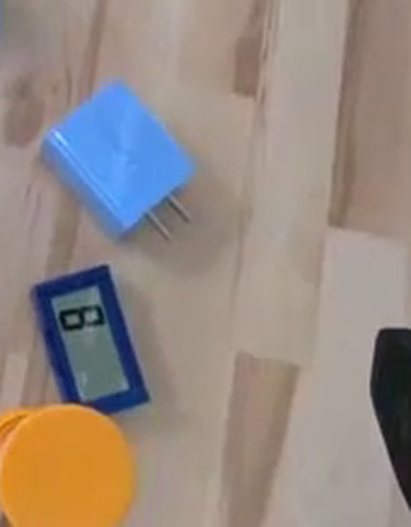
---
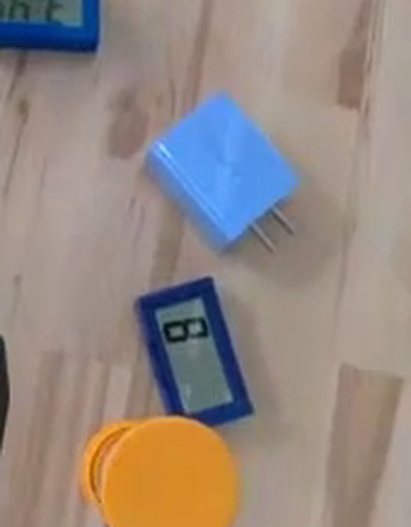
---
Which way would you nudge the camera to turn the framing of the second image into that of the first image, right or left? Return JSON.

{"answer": "right"}

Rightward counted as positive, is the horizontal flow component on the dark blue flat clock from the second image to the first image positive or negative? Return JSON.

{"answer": "negative"}

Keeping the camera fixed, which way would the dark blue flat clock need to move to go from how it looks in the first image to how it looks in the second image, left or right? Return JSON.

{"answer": "right"}

